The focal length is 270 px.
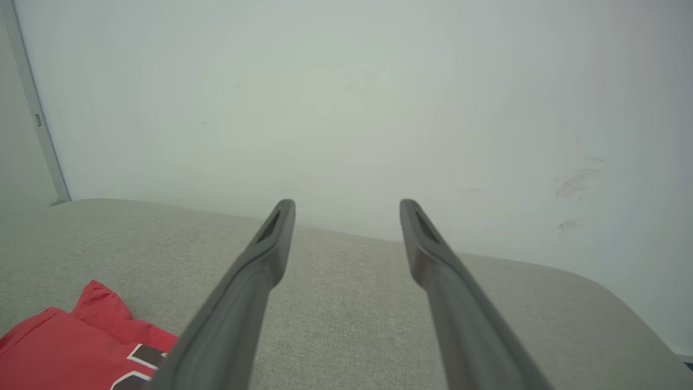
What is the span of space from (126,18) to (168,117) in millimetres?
245

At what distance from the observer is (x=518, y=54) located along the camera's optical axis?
1.545 ft

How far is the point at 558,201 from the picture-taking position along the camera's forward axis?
53.4 cm

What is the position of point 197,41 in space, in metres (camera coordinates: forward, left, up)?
(0.593, 0.335, 0.341)

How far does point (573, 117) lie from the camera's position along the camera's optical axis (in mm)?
481

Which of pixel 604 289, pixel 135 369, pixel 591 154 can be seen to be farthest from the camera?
pixel 591 154

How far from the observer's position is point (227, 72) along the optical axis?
1.972 ft

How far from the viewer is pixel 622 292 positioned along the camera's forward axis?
56.3 cm

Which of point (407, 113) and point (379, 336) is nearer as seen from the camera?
point (379, 336)

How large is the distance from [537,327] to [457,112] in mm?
387

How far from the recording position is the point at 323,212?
0.66 metres

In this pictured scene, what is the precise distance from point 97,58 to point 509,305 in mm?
1045

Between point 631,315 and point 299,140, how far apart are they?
638mm

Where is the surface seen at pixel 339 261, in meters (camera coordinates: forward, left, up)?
(0.398, 0.007, -0.105)

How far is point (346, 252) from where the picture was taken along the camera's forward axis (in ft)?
1.40

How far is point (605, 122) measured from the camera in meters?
0.47

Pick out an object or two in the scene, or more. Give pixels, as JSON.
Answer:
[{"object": "garment", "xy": [65, 347]}]

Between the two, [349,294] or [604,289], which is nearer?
[349,294]
